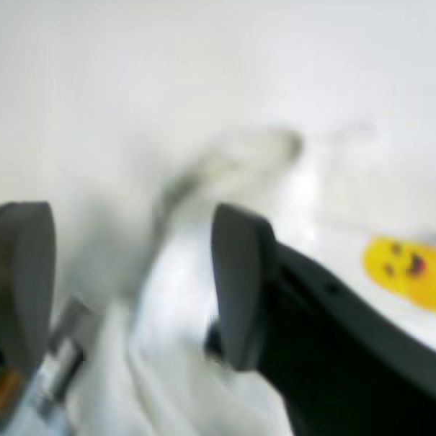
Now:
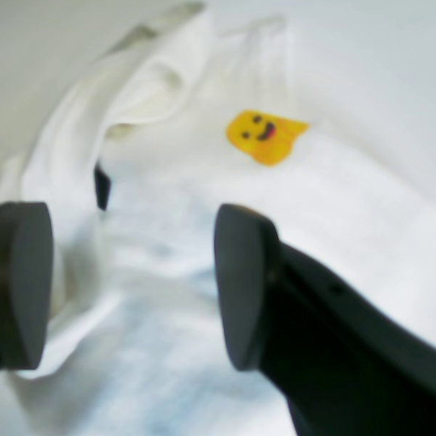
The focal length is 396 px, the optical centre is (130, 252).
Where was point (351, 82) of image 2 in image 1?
out of view
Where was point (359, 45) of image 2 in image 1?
out of view
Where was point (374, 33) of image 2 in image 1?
out of view
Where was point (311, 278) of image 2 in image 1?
on the gripper
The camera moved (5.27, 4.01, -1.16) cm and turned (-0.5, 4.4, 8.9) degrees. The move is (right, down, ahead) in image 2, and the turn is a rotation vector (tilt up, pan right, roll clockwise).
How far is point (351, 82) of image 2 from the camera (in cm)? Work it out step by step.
In image 1: out of view, so can't triangulate
Estimated depth ~ 21.7 cm
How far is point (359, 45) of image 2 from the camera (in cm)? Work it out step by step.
In image 1: out of view, so can't triangulate
Estimated depth ~ 21.9 cm
